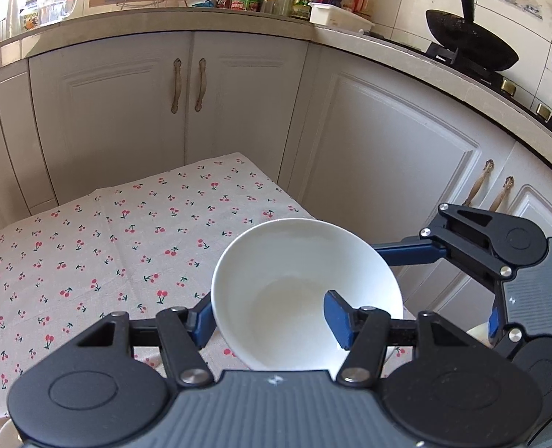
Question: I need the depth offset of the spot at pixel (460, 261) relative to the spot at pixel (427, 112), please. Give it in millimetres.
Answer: -394 millimeters

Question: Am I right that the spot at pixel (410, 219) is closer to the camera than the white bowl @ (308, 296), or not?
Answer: No

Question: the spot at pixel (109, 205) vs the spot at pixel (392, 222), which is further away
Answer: The spot at pixel (392, 222)

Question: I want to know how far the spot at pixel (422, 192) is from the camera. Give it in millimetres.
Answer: 621 millimeters

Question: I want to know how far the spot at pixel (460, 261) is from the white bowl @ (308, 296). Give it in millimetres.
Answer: 103 millimeters

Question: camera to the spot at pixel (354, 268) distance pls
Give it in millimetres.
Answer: 173 millimeters

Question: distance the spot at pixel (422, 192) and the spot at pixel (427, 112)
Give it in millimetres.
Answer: 202 millimeters

